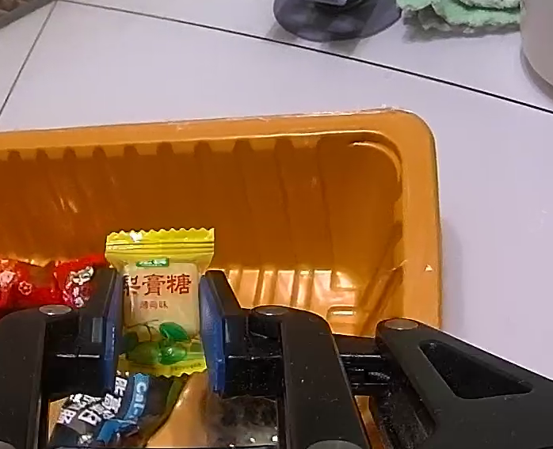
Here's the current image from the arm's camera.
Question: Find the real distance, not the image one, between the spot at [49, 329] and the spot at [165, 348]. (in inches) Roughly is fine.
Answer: ~2 in

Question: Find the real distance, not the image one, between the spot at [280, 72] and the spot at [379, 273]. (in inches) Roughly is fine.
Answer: ~6 in

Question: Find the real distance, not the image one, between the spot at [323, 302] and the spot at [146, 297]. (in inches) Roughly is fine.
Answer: ~5 in

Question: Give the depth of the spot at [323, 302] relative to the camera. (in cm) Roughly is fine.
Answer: ~25 cm

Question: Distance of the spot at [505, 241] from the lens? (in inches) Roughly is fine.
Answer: ~10 in

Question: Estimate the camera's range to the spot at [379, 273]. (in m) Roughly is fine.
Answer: ~0.22 m

